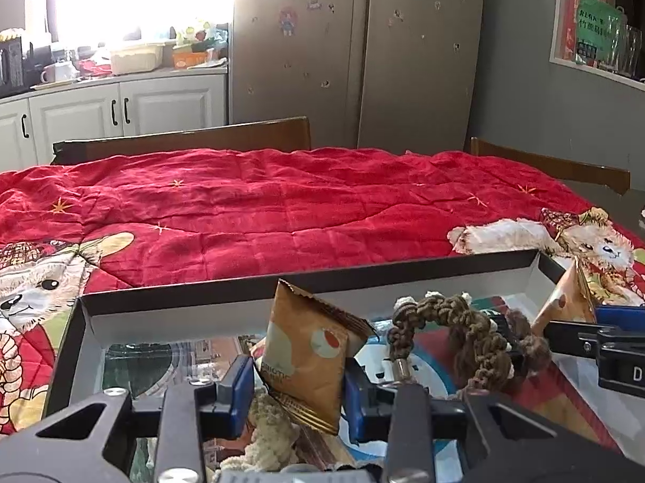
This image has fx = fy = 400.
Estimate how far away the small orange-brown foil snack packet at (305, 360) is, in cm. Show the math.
True size ≈ 4.4 cm
Opposite edges: (287, 412), (327, 303)
Size in pixels = √((327 - 287)² + (412 - 303)²) = 116 px
Depth = focal length · true size / size in pixels = 400 · 4.4 / 116 = 15.2 cm
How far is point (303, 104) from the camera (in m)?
1.259
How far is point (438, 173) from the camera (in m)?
0.490
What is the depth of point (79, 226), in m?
0.336
